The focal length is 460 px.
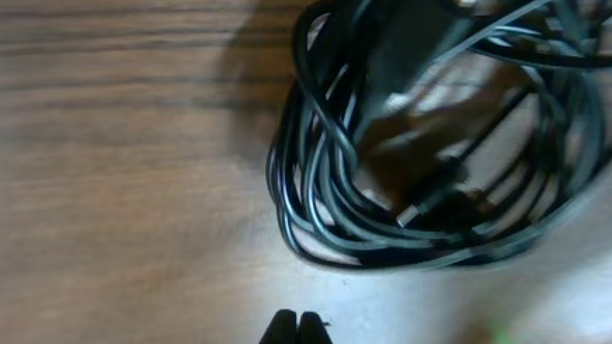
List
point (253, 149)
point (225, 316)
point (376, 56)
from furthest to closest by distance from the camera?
point (225, 316), point (253, 149), point (376, 56)

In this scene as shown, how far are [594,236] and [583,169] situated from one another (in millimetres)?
101

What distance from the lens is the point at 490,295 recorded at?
0.856 ft

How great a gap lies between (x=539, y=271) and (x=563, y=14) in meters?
0.185

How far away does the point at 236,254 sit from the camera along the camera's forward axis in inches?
6.57

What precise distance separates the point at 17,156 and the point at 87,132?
0.061 ft

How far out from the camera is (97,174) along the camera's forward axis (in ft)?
0.413

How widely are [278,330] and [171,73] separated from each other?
0.220ft

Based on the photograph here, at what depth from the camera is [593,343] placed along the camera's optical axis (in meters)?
0.400

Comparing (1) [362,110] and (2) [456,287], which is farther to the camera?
(2) [456,287]

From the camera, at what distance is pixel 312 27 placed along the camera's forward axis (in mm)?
113

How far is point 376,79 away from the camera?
110 mm

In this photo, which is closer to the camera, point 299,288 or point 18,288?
point 18,288

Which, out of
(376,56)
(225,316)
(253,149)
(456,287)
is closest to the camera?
(376,56)

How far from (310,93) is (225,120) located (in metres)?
0.028

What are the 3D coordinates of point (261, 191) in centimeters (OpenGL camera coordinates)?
(-1.4, -0.6, -14.9)

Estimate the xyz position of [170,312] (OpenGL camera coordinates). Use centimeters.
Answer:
(-5.3, -5.5, -17.9)

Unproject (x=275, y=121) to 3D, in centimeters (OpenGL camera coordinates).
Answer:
(-0.9, 1.4, -13.1)

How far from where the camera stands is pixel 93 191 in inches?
5.08

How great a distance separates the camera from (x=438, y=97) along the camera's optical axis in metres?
0.144

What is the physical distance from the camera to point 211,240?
15.8cm

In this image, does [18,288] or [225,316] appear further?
[225,316]

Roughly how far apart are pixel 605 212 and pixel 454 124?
0.450 feet
